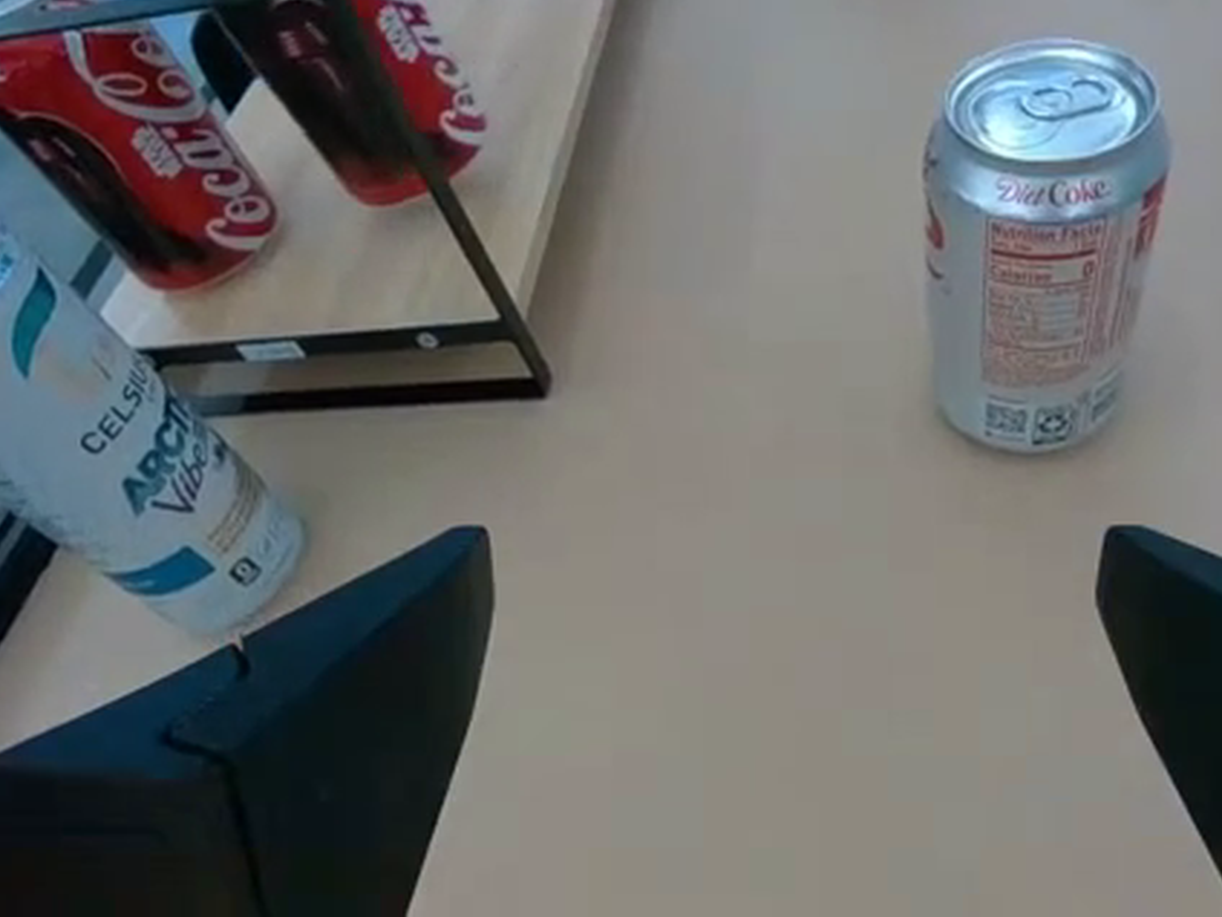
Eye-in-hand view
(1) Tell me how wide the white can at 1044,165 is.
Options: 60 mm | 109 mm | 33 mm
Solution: 60 mm
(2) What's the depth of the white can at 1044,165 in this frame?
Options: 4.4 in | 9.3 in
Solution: 9.3 in
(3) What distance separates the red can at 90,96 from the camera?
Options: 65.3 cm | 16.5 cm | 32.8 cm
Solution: 32.8 cm
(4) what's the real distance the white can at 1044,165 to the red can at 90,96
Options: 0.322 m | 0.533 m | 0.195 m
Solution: 0.322 m
